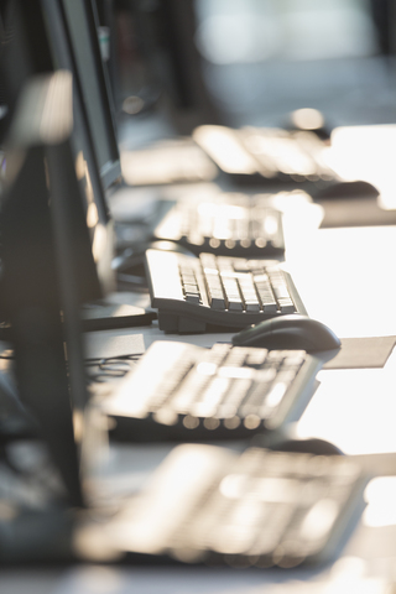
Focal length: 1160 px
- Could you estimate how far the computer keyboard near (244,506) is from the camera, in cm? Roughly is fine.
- Approximately 82 centimetres
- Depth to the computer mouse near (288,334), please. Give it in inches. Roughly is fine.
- Approximately 44 inches
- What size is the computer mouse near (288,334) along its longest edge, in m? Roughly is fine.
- Approximately 0.10 metres
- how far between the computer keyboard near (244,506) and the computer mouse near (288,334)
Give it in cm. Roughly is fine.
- Approximately 32 centimetres
